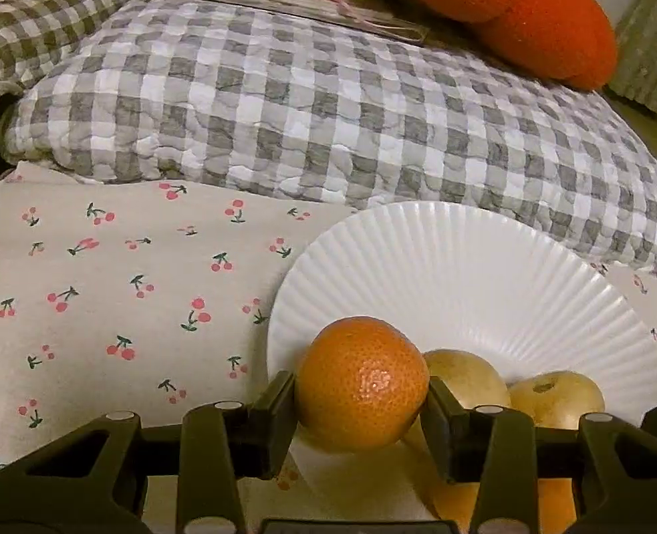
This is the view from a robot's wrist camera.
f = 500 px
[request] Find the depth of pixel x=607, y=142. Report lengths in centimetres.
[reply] 36.0 cm
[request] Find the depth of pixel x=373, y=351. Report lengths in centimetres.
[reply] 13.1 cm
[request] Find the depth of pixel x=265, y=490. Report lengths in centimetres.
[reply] 18.8 cm
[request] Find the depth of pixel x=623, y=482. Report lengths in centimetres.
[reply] 6.3 cm
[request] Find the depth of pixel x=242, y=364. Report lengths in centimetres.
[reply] 22.6 cm
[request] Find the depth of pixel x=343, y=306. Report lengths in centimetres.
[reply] 22.2 cm
